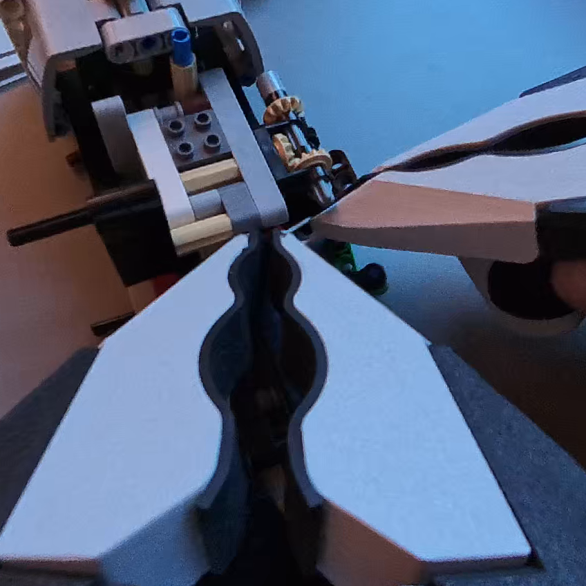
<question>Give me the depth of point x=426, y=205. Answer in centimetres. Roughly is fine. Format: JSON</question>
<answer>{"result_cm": 14}</answer>
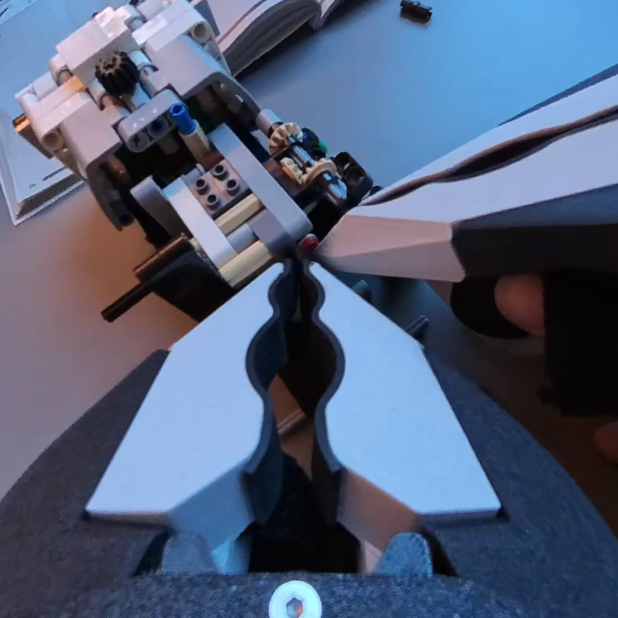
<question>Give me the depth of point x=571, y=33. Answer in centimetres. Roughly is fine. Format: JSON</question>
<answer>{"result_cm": 19}</answer>
